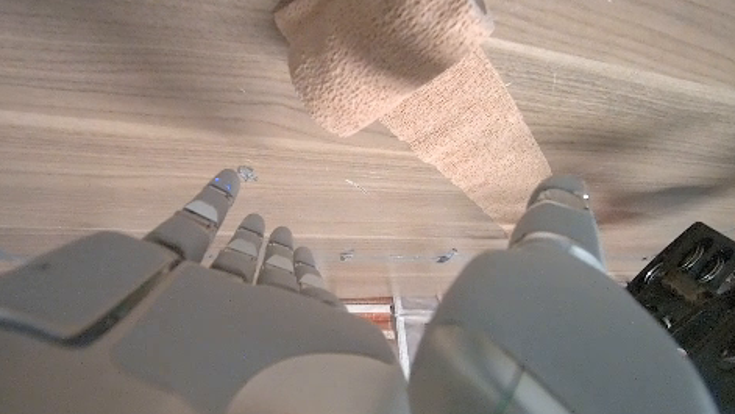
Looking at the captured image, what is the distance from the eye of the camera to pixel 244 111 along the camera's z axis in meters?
0.216

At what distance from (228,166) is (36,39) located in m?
0.133

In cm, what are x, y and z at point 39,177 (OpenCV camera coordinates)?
(-25.4, -2.1, 24.0)

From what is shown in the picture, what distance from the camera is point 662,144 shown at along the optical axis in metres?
0.335

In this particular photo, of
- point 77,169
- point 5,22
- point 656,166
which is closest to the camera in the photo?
point 5,22

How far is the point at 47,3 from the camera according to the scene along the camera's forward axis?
0.138 metres

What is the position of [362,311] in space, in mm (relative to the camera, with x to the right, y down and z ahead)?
(-15, 213, 769)

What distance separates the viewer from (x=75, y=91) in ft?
0.588

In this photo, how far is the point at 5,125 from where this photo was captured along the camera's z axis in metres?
0.192

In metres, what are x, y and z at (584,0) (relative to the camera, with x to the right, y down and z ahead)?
(0.107, -0.096, 0.188)

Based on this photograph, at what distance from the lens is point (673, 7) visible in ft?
0.664

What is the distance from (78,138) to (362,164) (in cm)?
20.5

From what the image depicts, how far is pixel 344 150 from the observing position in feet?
0.886

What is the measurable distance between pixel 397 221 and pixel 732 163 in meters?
0.333

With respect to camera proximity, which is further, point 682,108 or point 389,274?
point 389,274

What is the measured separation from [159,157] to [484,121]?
0.786 ft

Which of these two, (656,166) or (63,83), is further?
(656,166)

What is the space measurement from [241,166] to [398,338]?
0.613 m

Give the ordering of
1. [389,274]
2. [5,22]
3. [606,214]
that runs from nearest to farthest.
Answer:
[5,22]
[606,214]
[389,274]

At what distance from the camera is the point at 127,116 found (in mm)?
202

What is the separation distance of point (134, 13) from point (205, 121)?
0.075 metres

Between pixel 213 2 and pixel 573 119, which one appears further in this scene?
pixel 573 119

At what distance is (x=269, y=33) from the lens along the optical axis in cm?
17.1
